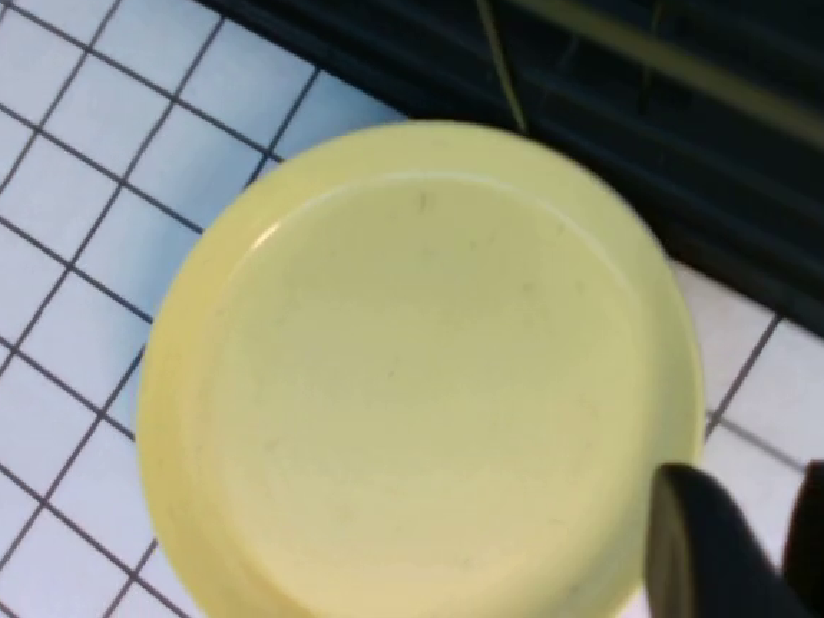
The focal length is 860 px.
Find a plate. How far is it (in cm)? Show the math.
Location: (409, 376)
Edges: (144, 369), (701, 369)
Apparent size = 701 - 144 = 557 px
Real size ~ 20.8 cm
Depth = focal length * real size / apparent size = 860 * 20.8 / 557 = 32.1 cm
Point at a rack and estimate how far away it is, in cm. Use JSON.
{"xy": [638, 16], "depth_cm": 20.4}
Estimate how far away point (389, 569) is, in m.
0.31
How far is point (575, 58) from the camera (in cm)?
32.8
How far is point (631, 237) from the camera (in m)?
0.30
